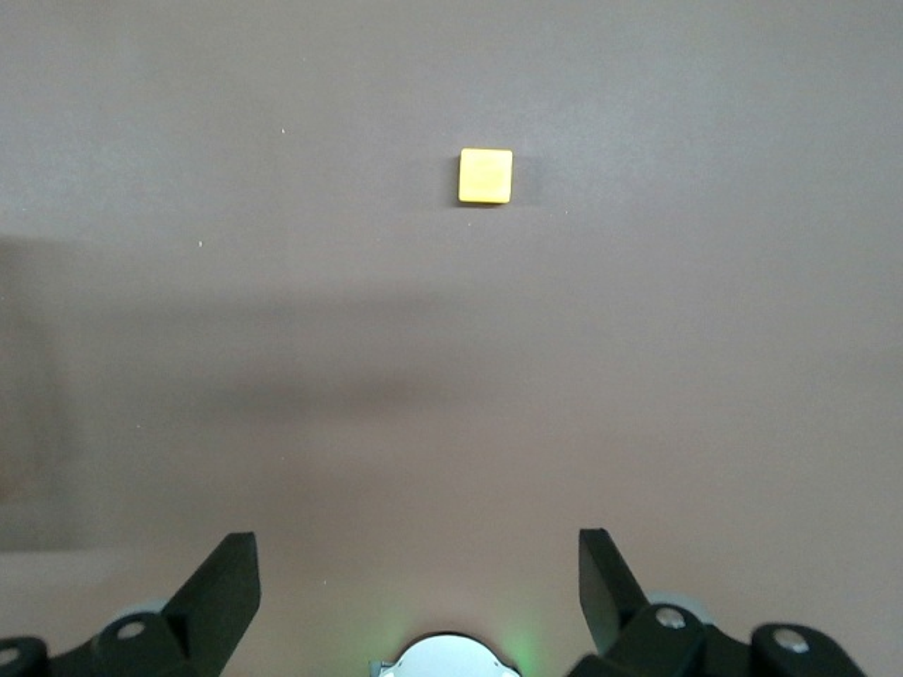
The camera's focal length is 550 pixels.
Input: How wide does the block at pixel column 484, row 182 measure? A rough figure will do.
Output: 5 centimetres.
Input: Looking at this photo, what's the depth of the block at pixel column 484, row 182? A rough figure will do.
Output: 54 centimetres.
